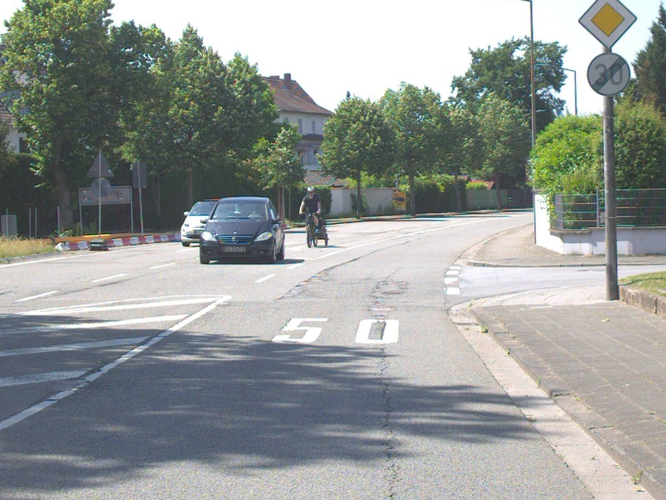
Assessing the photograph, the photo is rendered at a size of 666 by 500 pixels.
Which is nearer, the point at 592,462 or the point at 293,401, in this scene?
the point at 592,462

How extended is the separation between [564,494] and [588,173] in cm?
3419

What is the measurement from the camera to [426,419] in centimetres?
1275

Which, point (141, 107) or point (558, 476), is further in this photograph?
point (141, 107)

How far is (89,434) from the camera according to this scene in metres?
11.7

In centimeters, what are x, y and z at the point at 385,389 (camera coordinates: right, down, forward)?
(44, 116, 1471)

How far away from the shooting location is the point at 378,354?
1814 cm

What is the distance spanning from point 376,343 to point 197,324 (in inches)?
155

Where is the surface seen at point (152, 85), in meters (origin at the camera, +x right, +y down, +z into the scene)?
(-7.08, -6.40, 68.54)

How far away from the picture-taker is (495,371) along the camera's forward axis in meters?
16.5

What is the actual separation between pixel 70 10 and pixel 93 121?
168 inches

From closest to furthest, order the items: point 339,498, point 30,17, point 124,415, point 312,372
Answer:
point 339,498, point 124,415, point 312,372, point 30,17

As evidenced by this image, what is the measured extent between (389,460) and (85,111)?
56.4 metres

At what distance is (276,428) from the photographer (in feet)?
39.7

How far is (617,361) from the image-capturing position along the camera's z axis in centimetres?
1616

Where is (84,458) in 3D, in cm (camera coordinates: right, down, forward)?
(-153, 128, 1076)

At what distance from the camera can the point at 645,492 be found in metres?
9.45

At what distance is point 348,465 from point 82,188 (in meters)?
59.2

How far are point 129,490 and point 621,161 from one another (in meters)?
31.9

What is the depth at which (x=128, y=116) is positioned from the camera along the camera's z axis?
71.1 meters

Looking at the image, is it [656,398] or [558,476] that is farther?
[656,398]

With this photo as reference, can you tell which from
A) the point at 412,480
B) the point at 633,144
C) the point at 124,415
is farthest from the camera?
the point at 633,144

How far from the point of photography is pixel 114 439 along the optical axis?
1146 cm
